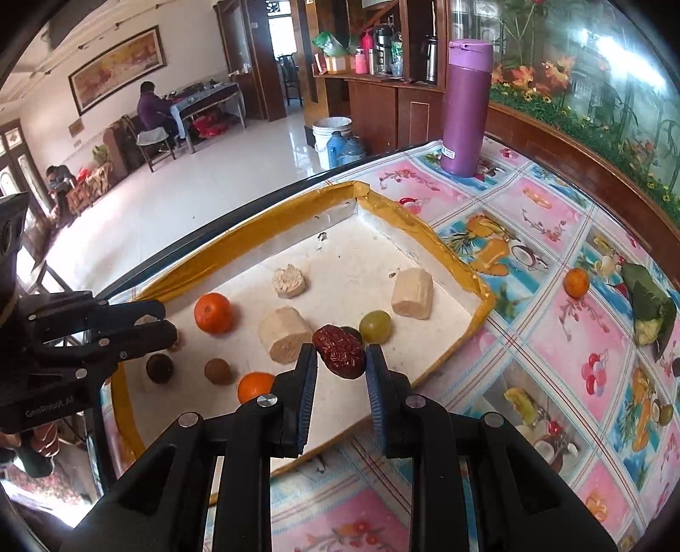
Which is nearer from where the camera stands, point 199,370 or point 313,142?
point 199,370

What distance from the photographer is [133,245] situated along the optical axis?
5.415 feet

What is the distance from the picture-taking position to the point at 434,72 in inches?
38.99

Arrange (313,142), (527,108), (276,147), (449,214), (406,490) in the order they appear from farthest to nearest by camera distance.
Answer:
(276,147) > (313,142) > (527,108) > (449,214) > (406,490)

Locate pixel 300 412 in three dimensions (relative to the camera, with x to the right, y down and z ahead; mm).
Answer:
(-12, 41, 75)

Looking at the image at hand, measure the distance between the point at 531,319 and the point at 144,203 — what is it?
9.939 feet

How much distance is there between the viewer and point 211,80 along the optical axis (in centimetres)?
305.4

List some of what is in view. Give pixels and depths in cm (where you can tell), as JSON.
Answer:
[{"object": "red date", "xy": [339, 351], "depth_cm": 11.7}, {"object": "purple flask", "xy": [464, 108], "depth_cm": 26.8}, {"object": "green leaf-wrapped parcel", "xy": [648, 303]}, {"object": "green grape", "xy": [375, 326], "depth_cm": 18.6}]

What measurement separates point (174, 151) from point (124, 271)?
235.5 centimetres

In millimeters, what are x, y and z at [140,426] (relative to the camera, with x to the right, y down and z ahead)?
(-160, 116, 142)

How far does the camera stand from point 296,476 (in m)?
0.139

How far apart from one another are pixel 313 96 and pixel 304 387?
7.601 feet

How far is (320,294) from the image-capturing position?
9.01 inches

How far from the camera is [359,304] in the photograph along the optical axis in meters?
0.220

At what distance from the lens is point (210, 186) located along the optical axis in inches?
79.97

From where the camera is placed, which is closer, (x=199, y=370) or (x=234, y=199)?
(x=199, y=370)

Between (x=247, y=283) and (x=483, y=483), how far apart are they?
0.787ft

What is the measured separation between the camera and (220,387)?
0.182 metres
